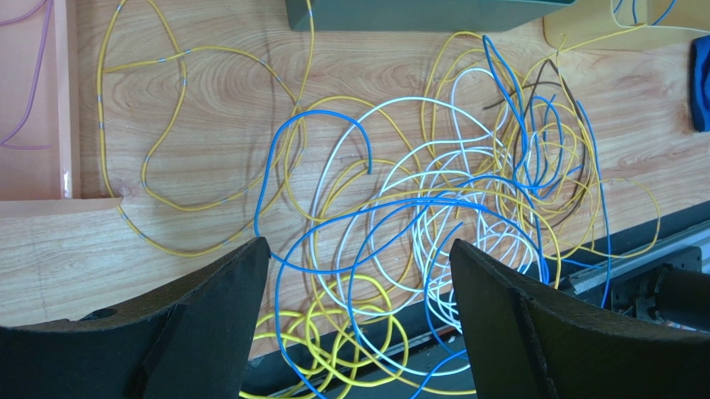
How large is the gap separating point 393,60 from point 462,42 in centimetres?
6.7

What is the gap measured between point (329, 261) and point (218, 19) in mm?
160

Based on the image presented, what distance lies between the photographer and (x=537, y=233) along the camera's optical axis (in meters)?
0.313

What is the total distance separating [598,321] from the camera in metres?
0.068

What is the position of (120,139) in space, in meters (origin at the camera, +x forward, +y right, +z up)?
(0.190, -0.122, 0.031)

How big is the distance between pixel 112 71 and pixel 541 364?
0.724 ft

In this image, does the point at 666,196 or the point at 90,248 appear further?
the point at 666,196

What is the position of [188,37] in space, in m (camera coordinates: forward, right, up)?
(0.201, -0.092, 0.089)

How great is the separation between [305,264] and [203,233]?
0.065 meters

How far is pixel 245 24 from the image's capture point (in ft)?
0.701

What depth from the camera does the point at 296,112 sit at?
0.229 m

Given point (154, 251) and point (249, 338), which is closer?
point (249, 338)

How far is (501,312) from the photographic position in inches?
3.72

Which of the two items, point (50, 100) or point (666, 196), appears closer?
point (50, 100)

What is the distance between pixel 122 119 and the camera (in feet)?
0.622

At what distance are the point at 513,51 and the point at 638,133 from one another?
21.0cm

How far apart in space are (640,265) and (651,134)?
151 millimetres

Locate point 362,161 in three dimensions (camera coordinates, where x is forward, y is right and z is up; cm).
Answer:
(25.1, 0.5, 2.6)

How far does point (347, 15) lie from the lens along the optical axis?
0.209m

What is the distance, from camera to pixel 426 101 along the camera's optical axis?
0.887 feet

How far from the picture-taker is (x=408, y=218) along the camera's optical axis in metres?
0.267

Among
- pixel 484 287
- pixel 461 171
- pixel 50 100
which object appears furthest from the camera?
pixel 461 171

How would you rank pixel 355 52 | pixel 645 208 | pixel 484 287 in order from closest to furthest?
pixel 484 287 < pixel 355 52 < pixel 645 208
